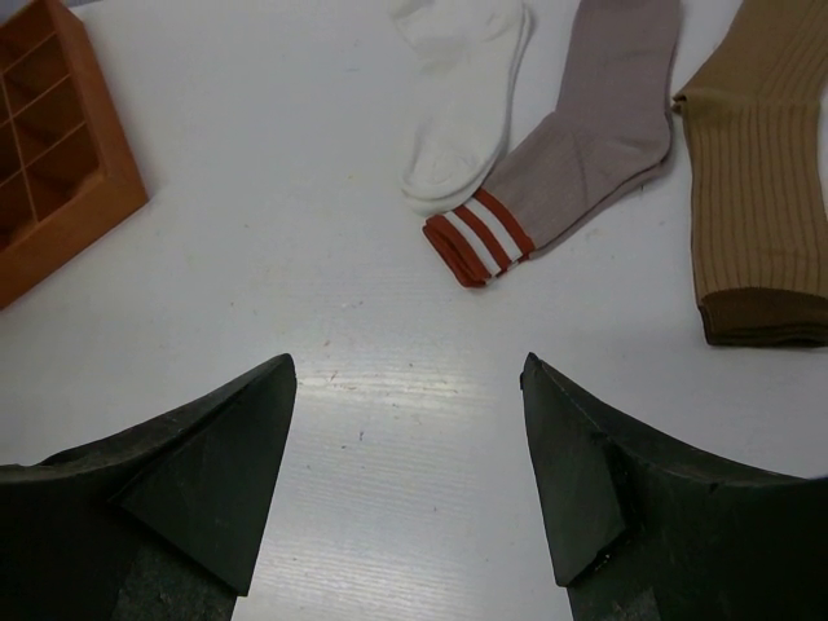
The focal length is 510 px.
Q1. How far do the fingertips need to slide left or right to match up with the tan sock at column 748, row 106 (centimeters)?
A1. For the tan sock at column 748, row 106: 22.7 cm to the right.

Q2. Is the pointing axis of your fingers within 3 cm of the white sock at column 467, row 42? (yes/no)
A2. no

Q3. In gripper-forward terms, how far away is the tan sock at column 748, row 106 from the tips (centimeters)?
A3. 25.0 cm ahead.

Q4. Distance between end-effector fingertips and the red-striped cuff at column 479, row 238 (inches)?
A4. Around 9.6 in, I'd say.

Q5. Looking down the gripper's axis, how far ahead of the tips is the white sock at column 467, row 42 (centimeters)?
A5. Approximately 39.0 cm.

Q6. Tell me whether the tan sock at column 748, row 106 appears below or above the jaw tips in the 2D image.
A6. The tan sock at column 748, row 106 appears above the jaw tips in the 2D image.

